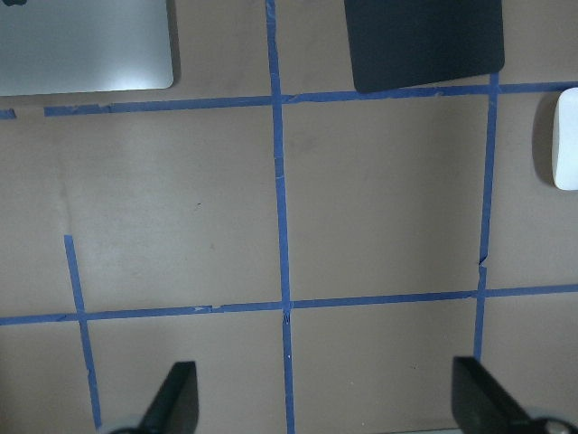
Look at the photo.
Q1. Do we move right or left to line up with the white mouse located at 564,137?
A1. Right.

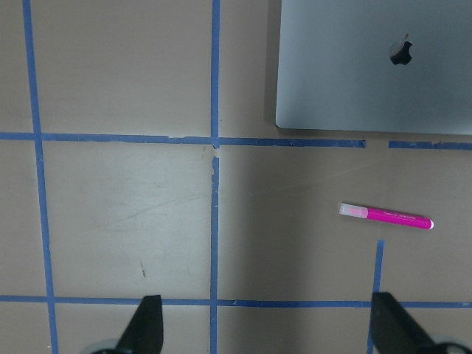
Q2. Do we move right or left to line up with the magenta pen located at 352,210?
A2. Right.

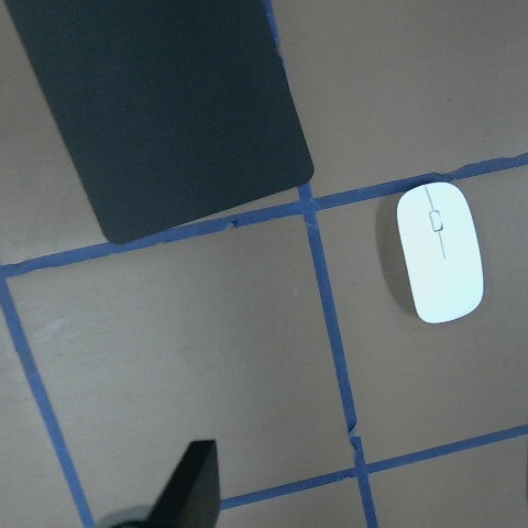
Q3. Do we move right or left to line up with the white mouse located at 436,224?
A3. Right.

